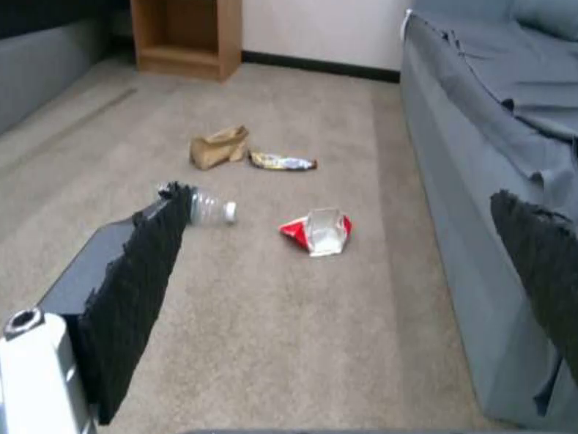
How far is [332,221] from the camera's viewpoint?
773mm

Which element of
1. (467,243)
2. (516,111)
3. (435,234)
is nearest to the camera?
(516,111)

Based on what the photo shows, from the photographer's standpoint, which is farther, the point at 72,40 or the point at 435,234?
the point at 72,40

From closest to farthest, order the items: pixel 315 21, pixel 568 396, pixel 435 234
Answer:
pixel 568 396 < pixel 435 234 < pixel 315 21

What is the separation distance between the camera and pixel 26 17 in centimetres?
113.3

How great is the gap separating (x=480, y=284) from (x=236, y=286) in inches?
16.60

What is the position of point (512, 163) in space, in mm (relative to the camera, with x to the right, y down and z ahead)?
(288, -51, 440)

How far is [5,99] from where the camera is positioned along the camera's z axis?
1079 mm

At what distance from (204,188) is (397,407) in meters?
0.626

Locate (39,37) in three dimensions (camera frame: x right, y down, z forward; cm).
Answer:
(-82.1, -44.7, 119.8)

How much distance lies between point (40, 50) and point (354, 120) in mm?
1101

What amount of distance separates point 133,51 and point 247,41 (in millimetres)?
593

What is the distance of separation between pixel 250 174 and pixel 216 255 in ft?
0.991

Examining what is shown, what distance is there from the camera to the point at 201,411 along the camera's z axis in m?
0.506

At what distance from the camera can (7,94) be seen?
1081 millimetres

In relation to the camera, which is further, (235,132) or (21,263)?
(235,132)

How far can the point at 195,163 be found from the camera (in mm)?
1025

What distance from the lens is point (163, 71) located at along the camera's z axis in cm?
163.9

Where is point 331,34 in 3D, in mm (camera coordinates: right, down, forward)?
(214, -687, 1748)

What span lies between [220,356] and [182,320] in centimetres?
9.5

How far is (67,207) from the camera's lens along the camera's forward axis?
32.99 inches

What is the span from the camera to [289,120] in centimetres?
132.0

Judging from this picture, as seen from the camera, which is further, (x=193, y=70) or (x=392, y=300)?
(x=193, y=70)
